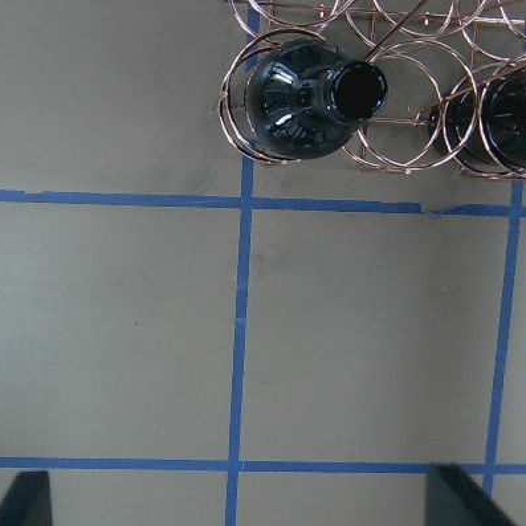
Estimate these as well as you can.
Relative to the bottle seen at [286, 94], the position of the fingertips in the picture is lower.
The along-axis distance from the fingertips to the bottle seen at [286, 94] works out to 20.0 cm.
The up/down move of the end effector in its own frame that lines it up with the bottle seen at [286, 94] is 13.1 cm up.
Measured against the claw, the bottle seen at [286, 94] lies right.
